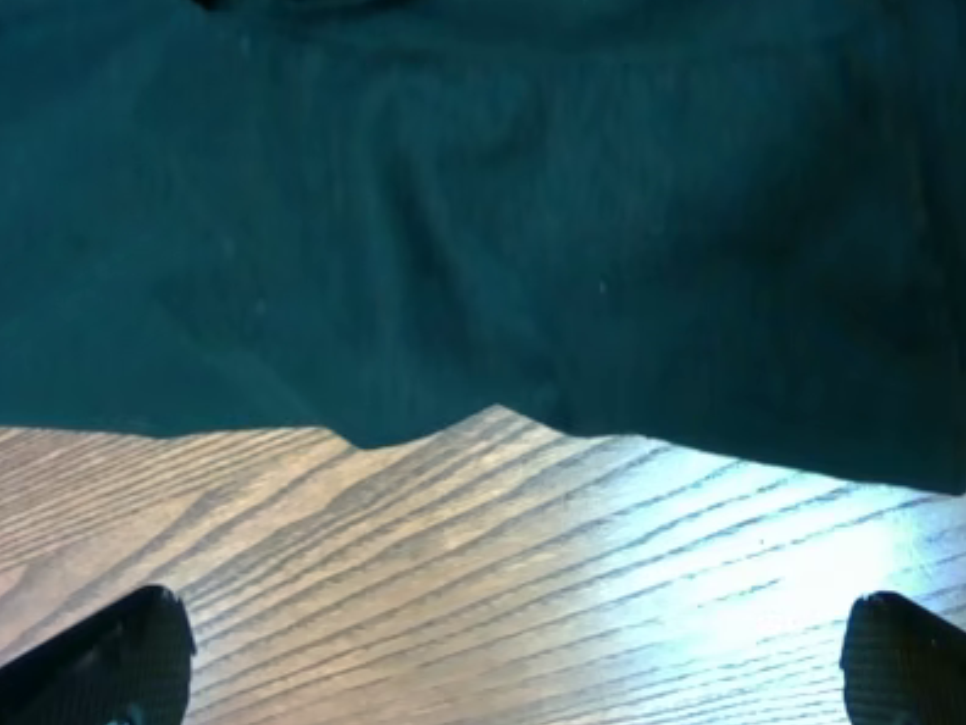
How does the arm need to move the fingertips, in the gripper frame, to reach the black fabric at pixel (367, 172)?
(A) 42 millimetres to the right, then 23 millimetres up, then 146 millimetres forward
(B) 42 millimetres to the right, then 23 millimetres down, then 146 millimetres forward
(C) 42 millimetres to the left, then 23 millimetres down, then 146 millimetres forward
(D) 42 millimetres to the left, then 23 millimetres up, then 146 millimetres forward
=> D
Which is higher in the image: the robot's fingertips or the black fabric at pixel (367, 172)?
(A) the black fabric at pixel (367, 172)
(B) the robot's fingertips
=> A
